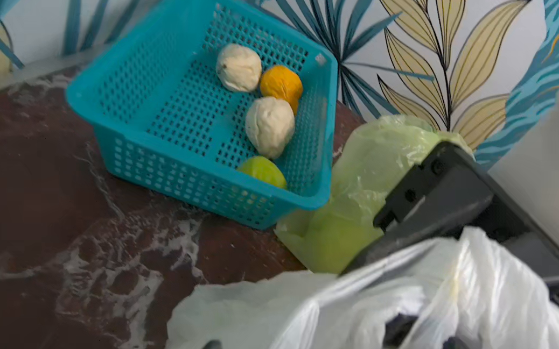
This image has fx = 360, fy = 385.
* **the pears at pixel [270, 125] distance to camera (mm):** 508
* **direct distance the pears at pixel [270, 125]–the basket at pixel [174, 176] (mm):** 158
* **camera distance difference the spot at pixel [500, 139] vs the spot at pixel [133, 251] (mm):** 269
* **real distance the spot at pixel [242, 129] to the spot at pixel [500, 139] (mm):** 503
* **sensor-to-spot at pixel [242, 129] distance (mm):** 563
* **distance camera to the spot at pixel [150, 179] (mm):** 416
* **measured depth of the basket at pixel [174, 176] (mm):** 402
